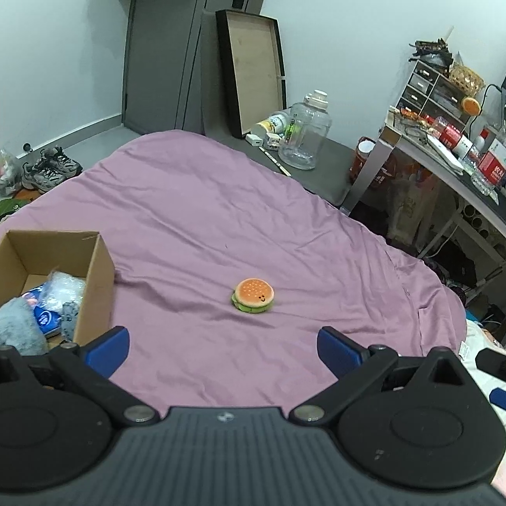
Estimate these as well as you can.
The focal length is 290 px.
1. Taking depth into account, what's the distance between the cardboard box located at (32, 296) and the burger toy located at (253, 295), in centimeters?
Estimated: 30.5 centimeters.
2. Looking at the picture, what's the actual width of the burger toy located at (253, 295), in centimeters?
Around 5.7 centimeters, I'd say.
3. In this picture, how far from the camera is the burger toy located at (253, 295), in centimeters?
Looks like 39.2 centimeters.
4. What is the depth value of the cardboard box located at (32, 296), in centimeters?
It's 32.7 centimeters away.
